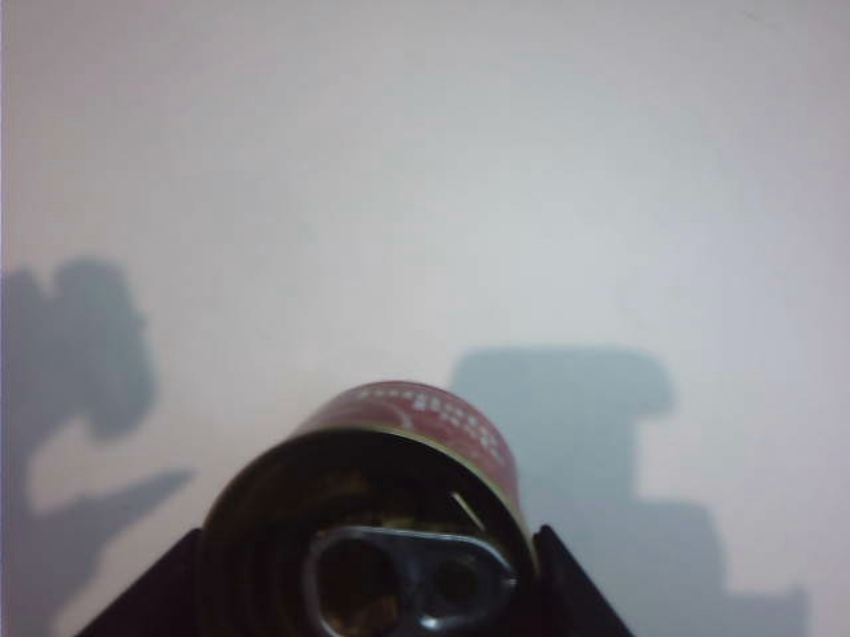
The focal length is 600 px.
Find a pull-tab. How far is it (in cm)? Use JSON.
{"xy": [388, 583], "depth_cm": 9.5}
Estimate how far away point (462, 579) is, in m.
0.094
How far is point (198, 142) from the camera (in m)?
0.311
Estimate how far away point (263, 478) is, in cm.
9.6
